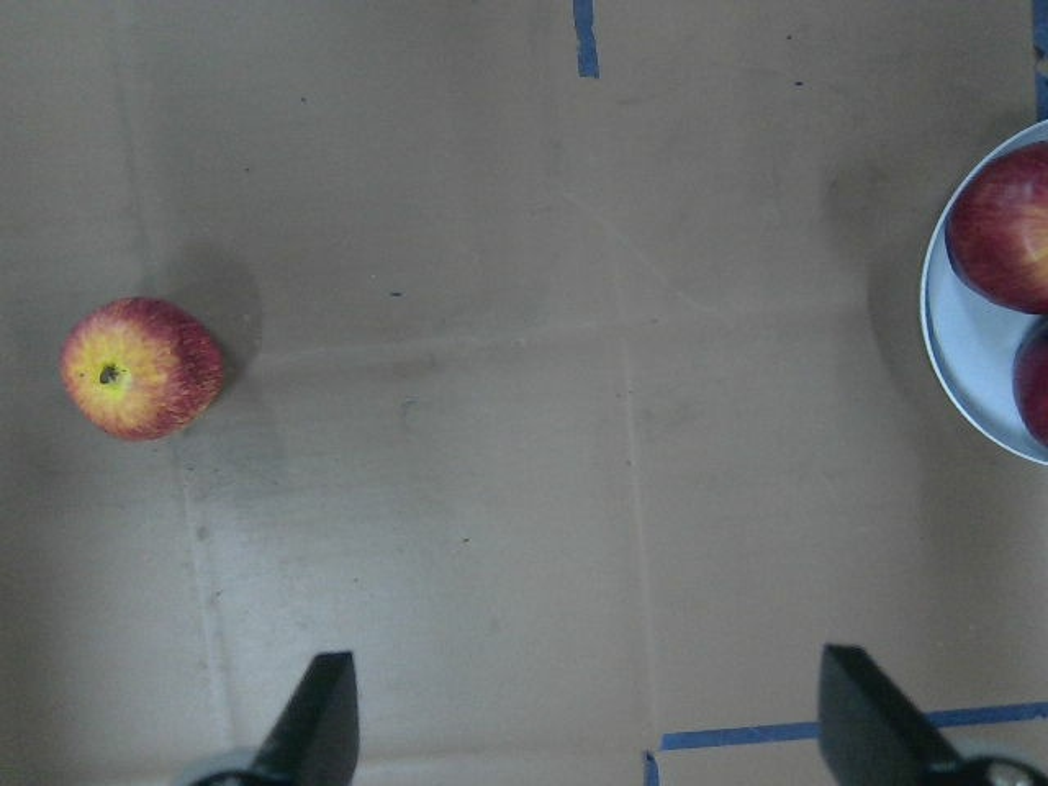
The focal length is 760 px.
Q1. How wide does the hand have to open to take the apple at <140, 361>, in millimeters?
A1. 67

Q2. depth from camera for the plate
I need it in millimeters.
A2. 399

Q3. What's the straight distance from the apple at <140, 361> over to the plate at <973, 336>, in millimeters?
A3. 419

Q4. How far does the apple at <140, 361> lie from the point of view of this shot, in millimeters?
A4. 357

